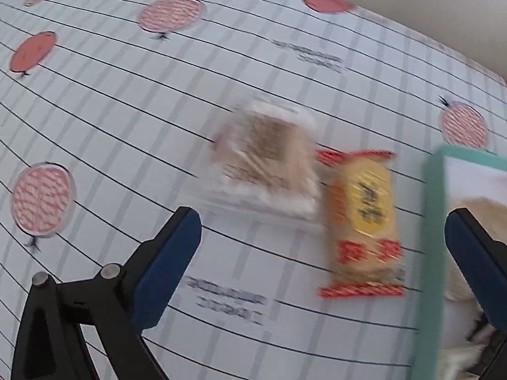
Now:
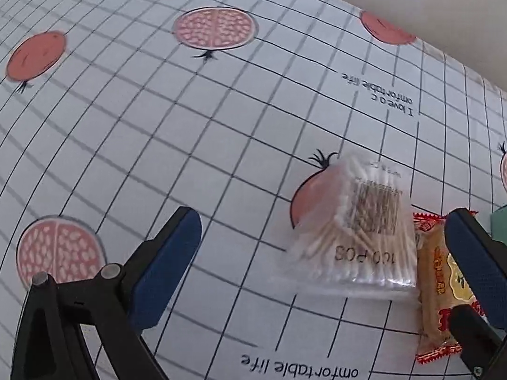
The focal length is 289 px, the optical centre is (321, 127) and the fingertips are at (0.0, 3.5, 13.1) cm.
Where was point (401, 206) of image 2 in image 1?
[298, 139]
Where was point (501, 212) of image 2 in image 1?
[433, 159]
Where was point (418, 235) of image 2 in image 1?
[327, 172]
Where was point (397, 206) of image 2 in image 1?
[292, 138]
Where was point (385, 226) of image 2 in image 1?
[278, 154]
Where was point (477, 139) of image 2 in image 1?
[413, 93]
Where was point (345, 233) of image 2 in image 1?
[238, 156]
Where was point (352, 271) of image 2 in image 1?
[247, 191]
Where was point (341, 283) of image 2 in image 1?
[241, 204]
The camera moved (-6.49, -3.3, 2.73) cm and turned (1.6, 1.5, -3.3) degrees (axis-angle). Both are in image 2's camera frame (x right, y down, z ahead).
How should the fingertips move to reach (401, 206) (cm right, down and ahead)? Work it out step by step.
In image 1: (298, 139)
Lens distortion: small
With the camera's turn undone = (298, 139) rotated by (-1.6, -1.5, 3.3) degrees = (289, 146)
Disparity in x = 289 - 401 = -112 px
Pixels from centre = 289 - 321 = -32 px
Depth = (focal length * move right - pixels from centre * move ahead) / disparity = (289 * (-6.49) - (-32) * 2.73) / (-112) = (-1875.61 - (-87.36)) / (-112) = -1788.25 / (-112) = 16.0 cm
Right of the camera ~ 4.7 cm
Down from the camera ~ 4.6 cm
From the fingertips = (right, down, depth) - fingertips = (4.7, 4.6, 16.0) - (0.0, 3.5, 13.1) = (4.7, 1.1, 2.9) cm
Between the fingers? no
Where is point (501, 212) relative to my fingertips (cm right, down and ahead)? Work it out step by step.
In image 1: (433, 159)
Lens distortion: too large to triangulate
Depth by eye ~ 19.4 cm
Right of the camera ~ 14.5 cm
Down from the camera ~ 6.9 cm
From the fingertips = (right, down, depth) - fingertips = (14.5, 6.9, 19.4) - (0.0, 3.5, 13.1) = (14.5, 3.4, 6.3) cm
Between the fingers? no
